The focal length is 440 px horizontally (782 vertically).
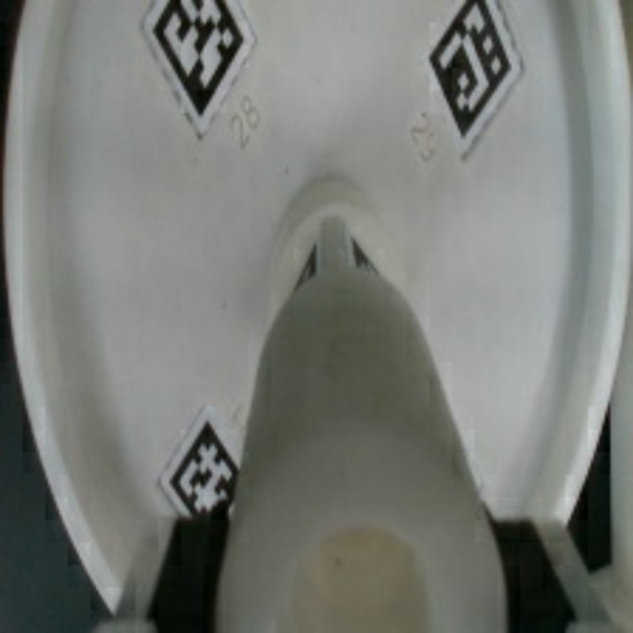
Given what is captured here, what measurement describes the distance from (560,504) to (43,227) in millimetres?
191

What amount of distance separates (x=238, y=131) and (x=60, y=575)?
0.381 ft

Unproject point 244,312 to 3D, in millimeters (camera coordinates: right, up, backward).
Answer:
(-27, 0, -156)

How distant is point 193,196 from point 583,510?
174mm

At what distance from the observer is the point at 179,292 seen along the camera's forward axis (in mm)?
153

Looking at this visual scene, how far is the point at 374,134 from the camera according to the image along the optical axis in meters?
0.150

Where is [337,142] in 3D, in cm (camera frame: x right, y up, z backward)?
(0.6, 3.2, -15.0)

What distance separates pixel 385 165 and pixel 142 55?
8.1 centimetres

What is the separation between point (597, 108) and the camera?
15.1 cm

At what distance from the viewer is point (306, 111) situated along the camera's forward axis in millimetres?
147

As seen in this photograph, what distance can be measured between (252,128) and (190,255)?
32mm

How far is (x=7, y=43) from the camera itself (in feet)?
0.463

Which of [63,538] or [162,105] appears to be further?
[63,538]

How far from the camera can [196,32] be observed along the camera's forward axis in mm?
140

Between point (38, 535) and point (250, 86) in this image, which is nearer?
point (250, 86)

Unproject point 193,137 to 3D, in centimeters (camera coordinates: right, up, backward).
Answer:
(-4.1, 3.2, -14.5)

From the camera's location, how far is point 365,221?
0.152m

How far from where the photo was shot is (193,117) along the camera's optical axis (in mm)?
144

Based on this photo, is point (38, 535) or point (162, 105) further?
point (38, 535)

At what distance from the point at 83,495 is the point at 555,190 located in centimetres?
17.3

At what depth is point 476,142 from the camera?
154 mm
